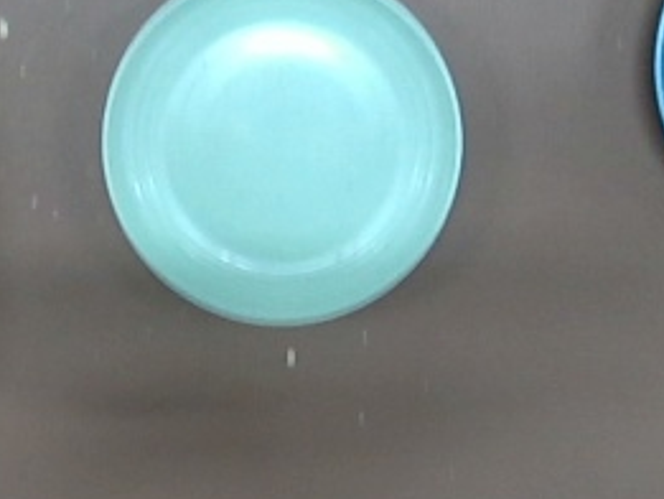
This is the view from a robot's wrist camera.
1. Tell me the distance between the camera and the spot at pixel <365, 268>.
22.7 in.
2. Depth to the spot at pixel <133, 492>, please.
24.1 in.
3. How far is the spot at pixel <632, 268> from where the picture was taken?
23.6 in.
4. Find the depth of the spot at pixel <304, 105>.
22.1 in.
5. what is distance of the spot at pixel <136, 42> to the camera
21.0 in.
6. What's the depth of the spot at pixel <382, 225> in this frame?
22.7 in.
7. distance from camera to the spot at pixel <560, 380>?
24.1 in.
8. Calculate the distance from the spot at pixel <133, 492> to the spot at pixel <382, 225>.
9.0 in.
